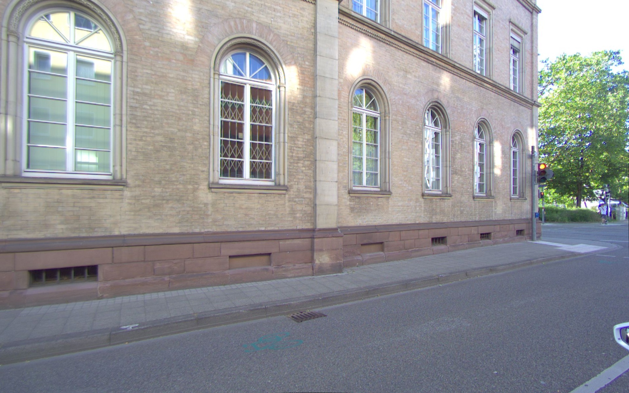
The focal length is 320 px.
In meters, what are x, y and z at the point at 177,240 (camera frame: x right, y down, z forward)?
(-2.42, 0.69, 5.60)

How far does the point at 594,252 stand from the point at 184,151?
1283 centimetres

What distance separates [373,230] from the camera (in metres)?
8.29

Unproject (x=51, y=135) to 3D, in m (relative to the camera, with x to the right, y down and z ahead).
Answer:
(-4.46, -1.02, 5.42)

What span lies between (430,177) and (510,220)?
5158 mm

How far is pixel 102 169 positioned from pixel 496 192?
12.9m

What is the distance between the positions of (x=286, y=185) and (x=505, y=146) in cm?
1065

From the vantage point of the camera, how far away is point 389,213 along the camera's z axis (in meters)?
8.82

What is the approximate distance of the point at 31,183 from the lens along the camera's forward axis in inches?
187

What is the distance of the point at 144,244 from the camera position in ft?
17.7

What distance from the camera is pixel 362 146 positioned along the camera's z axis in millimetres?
8472

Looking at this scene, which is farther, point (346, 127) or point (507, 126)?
point (507, 126)

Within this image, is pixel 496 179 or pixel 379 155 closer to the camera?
pixel 379 155

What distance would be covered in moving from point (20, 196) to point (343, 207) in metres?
5.85

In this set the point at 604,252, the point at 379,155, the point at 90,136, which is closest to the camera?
the point at 90,136

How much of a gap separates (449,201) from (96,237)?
379 inches

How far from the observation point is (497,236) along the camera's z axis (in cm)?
1241

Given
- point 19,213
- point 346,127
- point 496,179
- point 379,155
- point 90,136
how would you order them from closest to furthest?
1. point 19,213
2. point 90,136
3. point 346,127
4. point 379,155
5. point 496,179

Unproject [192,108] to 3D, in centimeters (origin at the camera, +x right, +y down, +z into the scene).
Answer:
(-224, -156, 579)

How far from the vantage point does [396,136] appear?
899cm

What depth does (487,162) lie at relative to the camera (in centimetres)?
1239

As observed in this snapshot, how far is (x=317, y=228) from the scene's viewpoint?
6.90 meters

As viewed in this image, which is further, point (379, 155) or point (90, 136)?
point (379, 155)
